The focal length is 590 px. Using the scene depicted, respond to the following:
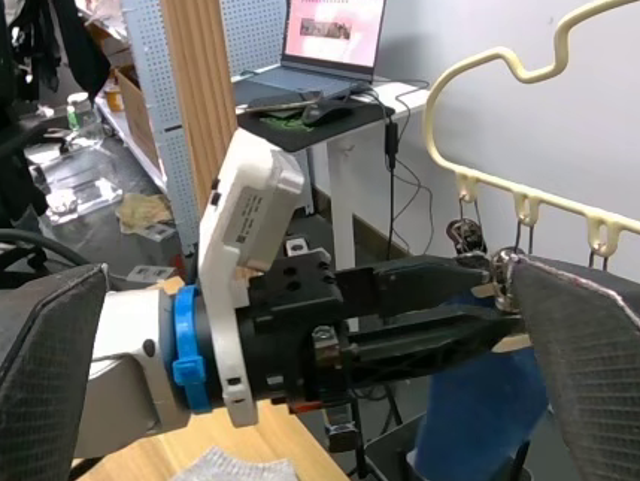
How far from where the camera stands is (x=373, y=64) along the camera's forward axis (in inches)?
52.51

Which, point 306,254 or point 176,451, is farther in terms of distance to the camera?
point 176,451

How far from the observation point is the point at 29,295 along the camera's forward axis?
0.08 metres

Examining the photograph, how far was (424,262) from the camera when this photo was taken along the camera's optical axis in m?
0.27

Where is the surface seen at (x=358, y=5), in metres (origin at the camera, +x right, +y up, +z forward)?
(0.090, 0.555, 1.360)

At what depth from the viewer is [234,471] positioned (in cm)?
42.3

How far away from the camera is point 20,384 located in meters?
0.07

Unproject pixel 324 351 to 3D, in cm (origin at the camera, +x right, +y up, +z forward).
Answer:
(0.1, -4.2, 22.6)

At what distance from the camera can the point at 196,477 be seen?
1.382ft

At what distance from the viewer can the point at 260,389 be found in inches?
9.06

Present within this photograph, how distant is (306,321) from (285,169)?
0.06m

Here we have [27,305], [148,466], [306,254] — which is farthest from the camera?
[148,466]

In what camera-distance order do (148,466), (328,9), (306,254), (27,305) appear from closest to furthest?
1. (27,305)
2. (306,254)
3. (148,466)
4. (328,9)

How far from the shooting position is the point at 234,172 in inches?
8.03

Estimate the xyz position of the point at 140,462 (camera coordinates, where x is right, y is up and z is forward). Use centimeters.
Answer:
(-14.0, -17.2, 44.6)

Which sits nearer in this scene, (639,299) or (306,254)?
(639,299)

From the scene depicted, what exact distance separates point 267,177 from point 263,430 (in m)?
0.31

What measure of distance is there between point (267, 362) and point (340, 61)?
4.218ft

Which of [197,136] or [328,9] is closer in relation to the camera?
[197,136]

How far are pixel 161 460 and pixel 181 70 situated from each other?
31.2cm

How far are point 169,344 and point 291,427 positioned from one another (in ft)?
0.86

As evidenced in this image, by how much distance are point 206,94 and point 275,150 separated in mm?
299

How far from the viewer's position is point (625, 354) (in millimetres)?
78
